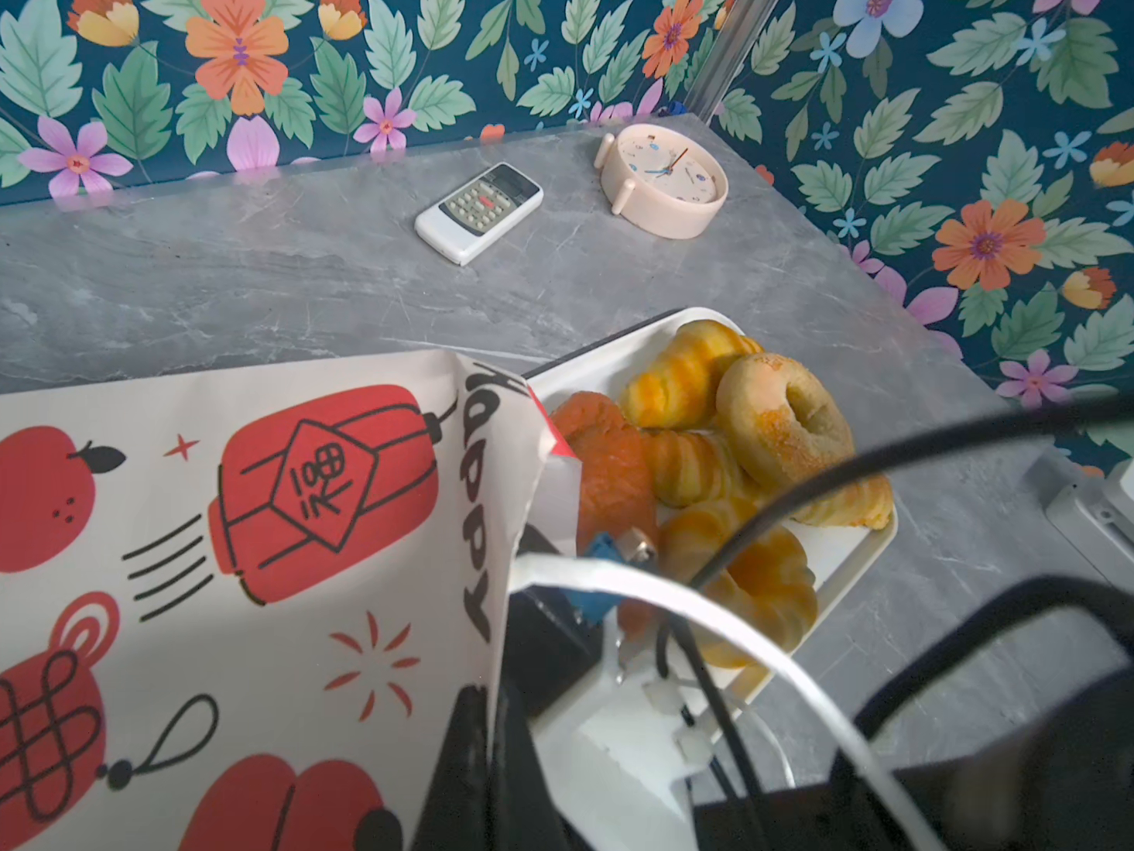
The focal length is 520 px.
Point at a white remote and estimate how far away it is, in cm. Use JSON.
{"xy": [467, 221], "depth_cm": 43.2}
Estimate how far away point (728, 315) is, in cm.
48.1
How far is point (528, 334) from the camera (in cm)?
40.5
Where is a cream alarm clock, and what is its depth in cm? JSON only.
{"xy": [663, 183], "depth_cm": 51.1}
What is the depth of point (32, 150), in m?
0.353
